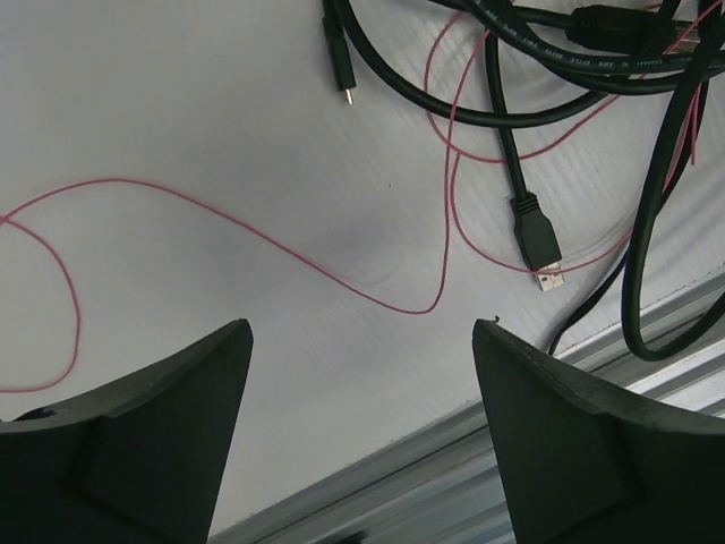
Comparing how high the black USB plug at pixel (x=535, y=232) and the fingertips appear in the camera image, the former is higher.
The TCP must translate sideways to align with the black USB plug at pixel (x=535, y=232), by 8.7 centimeters right.
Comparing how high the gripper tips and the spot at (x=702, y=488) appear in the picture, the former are higher.
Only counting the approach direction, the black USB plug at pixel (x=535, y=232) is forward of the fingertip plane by 6.5 centimeters.
